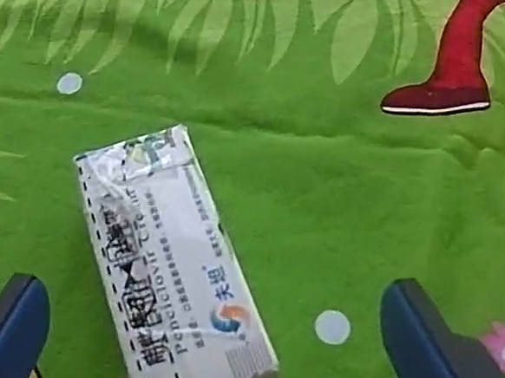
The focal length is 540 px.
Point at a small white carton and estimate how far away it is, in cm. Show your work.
Pixel: (176, 270)
Edge pixels: (106, 295), (234, 252)
Size in the image = √((234 - 106)² + (295 - 252)²) = 135 px
Physical size ≈ 3.3 cm
Depth = focal length × physical size / size in the image = 540 × 3.3 / 135 = 13.2 cm
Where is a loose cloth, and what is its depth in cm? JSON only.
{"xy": [208, 13], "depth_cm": 20.8}
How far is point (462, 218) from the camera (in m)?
0.151
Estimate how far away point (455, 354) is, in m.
0.077
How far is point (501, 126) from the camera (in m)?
0.168
